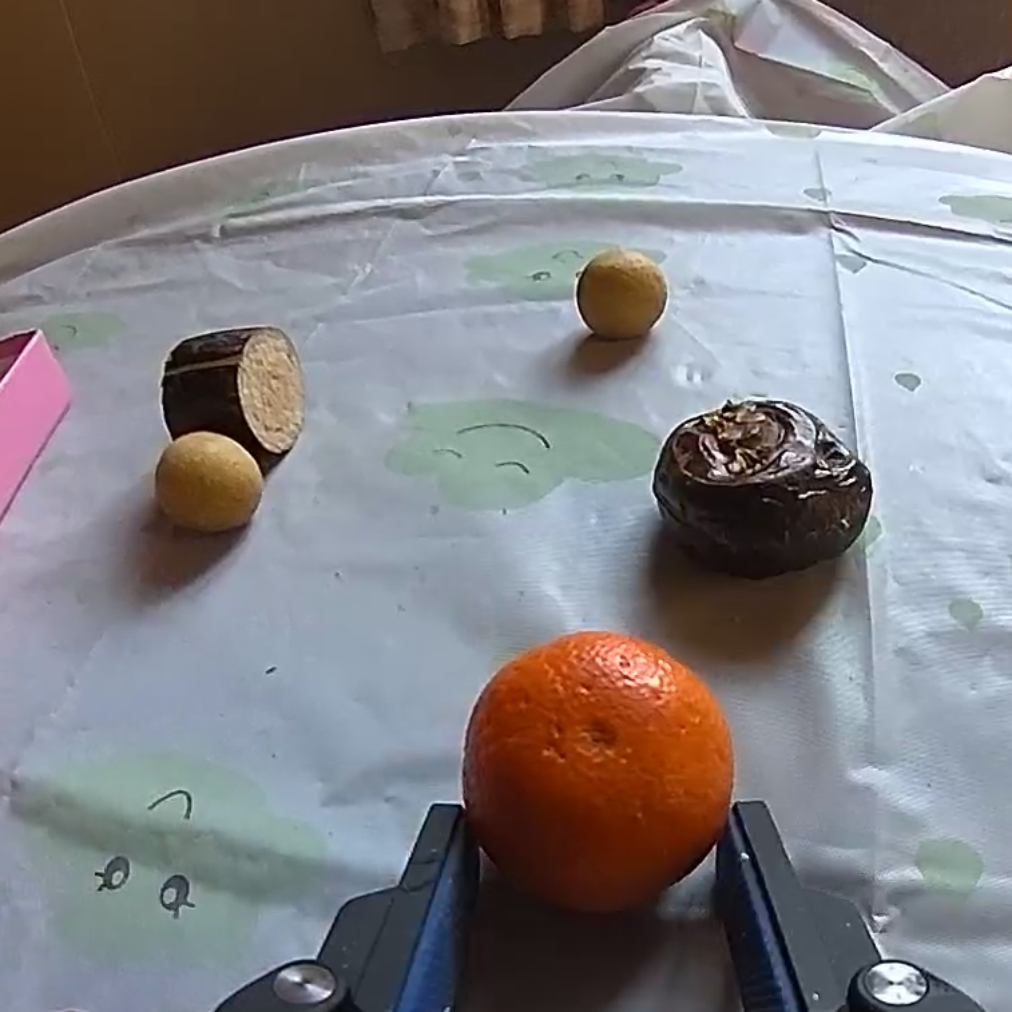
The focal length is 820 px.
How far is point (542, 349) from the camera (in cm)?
22.7
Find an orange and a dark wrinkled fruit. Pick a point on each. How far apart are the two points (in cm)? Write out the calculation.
Orange: pixel (598, 766), depth ≈ 10.1 cm
Dark wrinkled fruit: pixel (762, 485), depth ≈ 14.9 cm
Difference in the image plane ≈ 5.2 cm
Depth difference = 14.9 - 10.1 = 4.8 cm
Total distance = √(difference in the image plane² + depth difference²) = √(5.2² + 4.8²) = 7.1 cm
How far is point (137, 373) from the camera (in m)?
0.249
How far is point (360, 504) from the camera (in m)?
0.188
